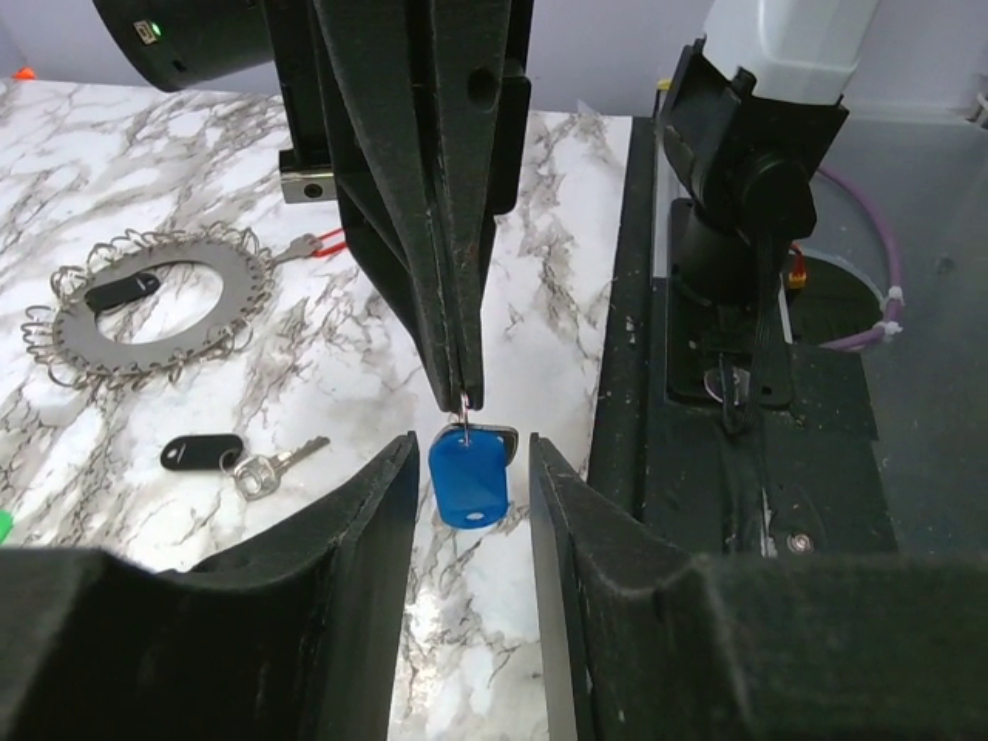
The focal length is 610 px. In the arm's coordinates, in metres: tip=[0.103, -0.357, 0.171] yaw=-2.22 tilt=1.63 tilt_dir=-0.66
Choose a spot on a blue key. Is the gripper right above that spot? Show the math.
Blue key: pixel (468, 463)
Going straight down, the gripper lands at: (497, 664)
Offset right in the image ≈ -0.003 m
Offset up in the image ≈ 0.012 m
Image right, in the arm's axes = (cos(yaw), sin(yaw)) = (cos(-2.22), sin(-2.22)) = (-0.605, -0.797)
Image up, in the arm's axes = (-sin(yaw), cos(yaw)) = (0.797, -0.605)
Move = offset right × image right + offset up × image up = -0.003 × (-0.605, -0.797) + 0.012 × (0.797, -0.605) = (0.011, -0.005) m
New position = tip + move = (0.103, -0.357) + (0.011, -0.005) = (0.114, -0.362) m
Length of the move = √(0.011² + (-0.005)²) = 0.012 m
Lined up (within 0.02 m)? 0.012 < 0.02, so yes
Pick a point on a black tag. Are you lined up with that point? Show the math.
Black tag: pixel (193, 451)
Going straight down, the gripper lands at: (497, 664)
Offset right in the image ≈ -0.169 m
Offset up in the image ≈ 0.112 m
Image right, in the arm's axes = (cos(yaw), sin(yaw)) = (cos(-2.22), sin(-2.22)) = (-0.605, -0.797)
Image up, in the arm's axes = (-sin(yaw), cos(yaw)) = (0.797, -0.605)
Move = offset right × image right + offset up × image up = -0.169 × (-0.605, -0.797) + 0.112 × (0.797, -0.605) = (0.192, 0.067) m
New position = tip + move = (0.103, -0.357) + (0.192, 0.067) = (0.295, -0.290) m
Length of the move = √(0.192² + 0.067²) = 0.203 m
Lined up (within 0.02 m)? 0.203 ≥ 0.02, so no
